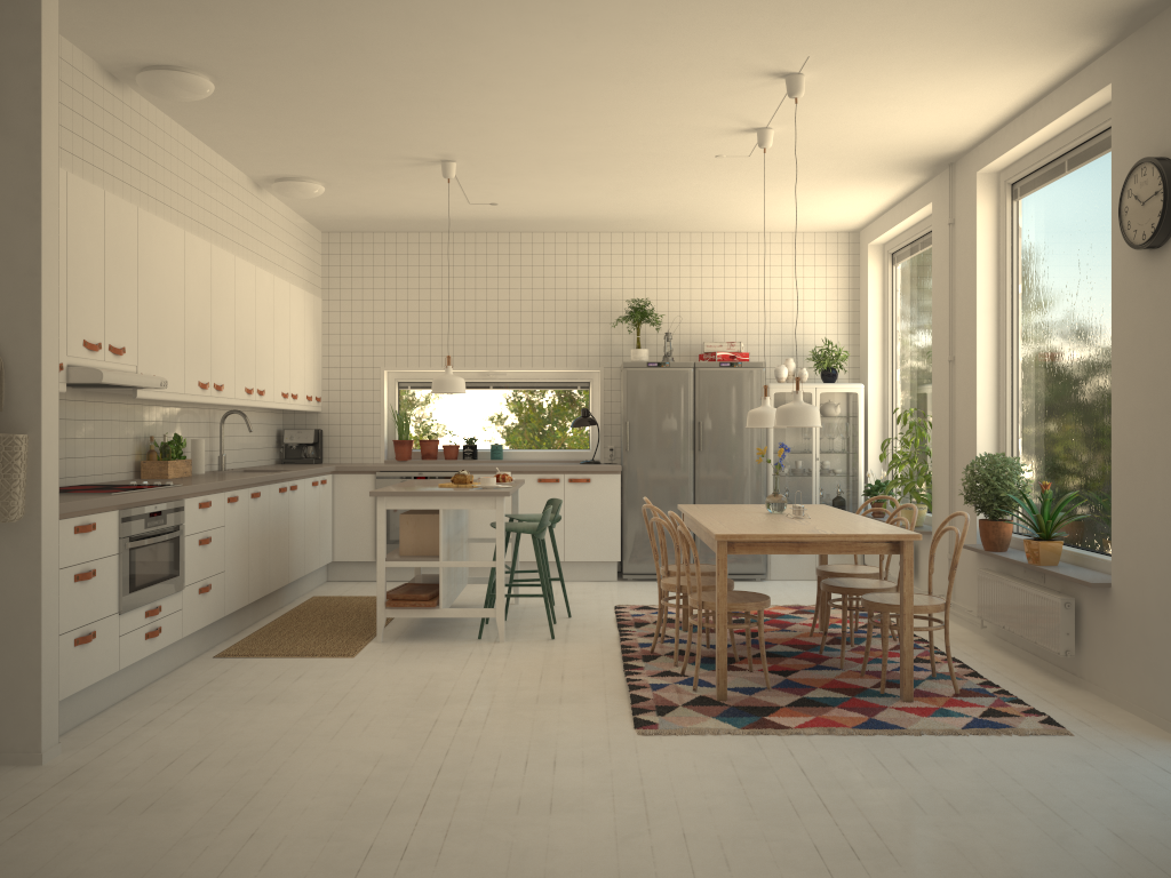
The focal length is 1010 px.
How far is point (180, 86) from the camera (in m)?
4.798
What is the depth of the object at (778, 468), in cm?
552.3
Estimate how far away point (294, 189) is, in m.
6.872
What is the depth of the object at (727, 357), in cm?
834.5
